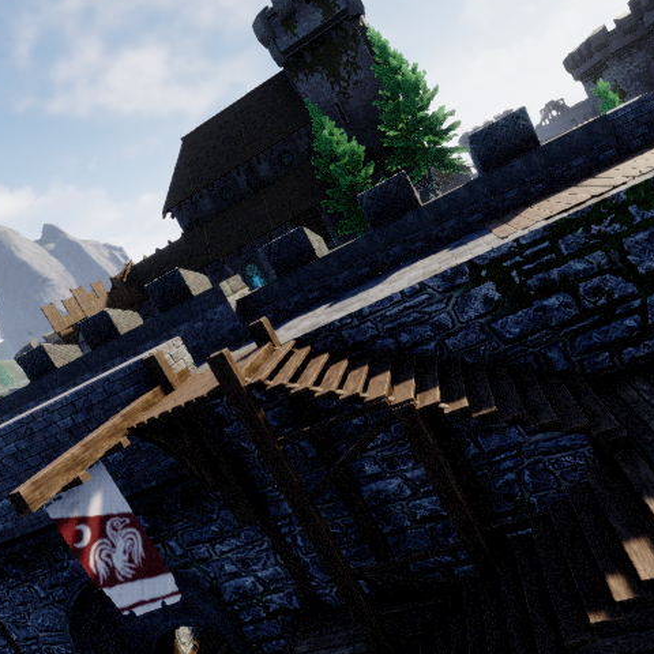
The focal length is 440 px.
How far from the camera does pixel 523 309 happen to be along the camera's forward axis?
24.1 feet

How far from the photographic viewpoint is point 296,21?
1203 inches

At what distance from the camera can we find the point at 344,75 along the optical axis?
3159cm

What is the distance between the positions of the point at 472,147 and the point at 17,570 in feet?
52.8

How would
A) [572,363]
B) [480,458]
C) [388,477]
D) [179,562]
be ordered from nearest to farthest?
[572,363] < [480,458] < [388,477] < [179,562]

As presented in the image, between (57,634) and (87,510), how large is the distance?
9290mm

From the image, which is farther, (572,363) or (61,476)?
(572,363)

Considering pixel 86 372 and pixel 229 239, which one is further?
pixel 229 239

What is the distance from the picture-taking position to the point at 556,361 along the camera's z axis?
7502 millimetres

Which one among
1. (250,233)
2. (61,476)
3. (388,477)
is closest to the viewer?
(61,476)

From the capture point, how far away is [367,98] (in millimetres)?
31764

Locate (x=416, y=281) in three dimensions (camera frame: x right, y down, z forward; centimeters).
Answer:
(162, -85, 782)

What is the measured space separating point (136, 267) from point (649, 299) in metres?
39.0

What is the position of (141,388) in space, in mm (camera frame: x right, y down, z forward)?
(-3793, 1225, 9058)

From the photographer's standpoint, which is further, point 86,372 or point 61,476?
point 86,372

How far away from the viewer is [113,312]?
46.1ft

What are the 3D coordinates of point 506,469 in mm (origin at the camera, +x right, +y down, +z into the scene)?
(3358, 2625, 8336)

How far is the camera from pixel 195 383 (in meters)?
8.23

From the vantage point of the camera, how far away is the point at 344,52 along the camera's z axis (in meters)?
31.1

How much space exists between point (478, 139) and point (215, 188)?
3050 centimetres

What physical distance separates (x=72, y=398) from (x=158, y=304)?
4396 mm

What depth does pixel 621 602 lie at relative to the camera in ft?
15.3

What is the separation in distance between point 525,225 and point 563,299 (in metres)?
1.43
